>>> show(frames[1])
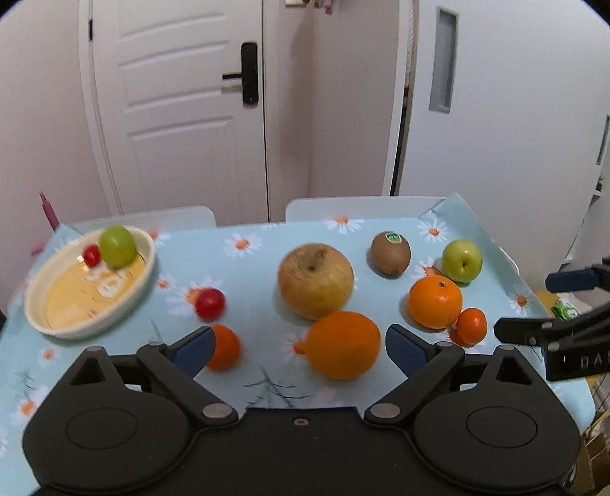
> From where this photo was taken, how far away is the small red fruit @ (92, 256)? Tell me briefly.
About 0.314 m from the camera.
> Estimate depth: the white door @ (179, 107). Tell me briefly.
Around 0.981 m.
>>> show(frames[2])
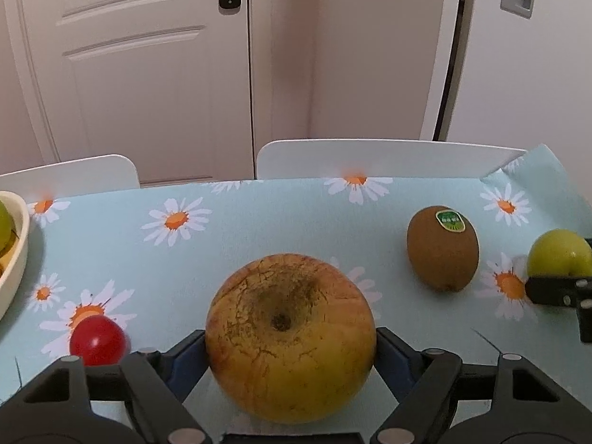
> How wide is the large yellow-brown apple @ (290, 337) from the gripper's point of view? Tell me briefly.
Somewhere near 0.063 m.
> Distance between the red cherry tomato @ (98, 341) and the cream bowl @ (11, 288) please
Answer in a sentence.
The distance is about 0.092 m.
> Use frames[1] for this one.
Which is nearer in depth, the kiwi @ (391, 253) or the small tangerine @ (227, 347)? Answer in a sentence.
Pretty sure it's the small tangerine.
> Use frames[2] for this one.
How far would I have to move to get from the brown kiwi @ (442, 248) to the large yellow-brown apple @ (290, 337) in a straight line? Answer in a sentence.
My estimate is 0.124 m.
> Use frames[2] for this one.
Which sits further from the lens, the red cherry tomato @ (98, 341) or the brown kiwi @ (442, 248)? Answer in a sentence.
I think the brown kiwi.
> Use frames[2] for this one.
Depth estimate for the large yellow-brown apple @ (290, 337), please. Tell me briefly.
Around 0.120 m.
